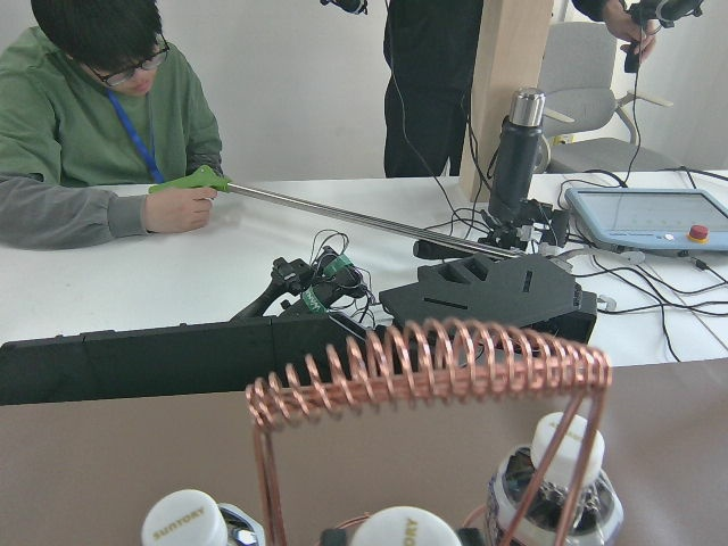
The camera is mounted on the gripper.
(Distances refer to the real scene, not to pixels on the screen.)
range the spot at x=405, y=214 to the spot at x=157, y=292 ... 486 millimeters
depth of the spot at x=593, y=150 ... 2194 millimeters
the spot at x=405, y=214 depth estimate ... 1050 millimeters
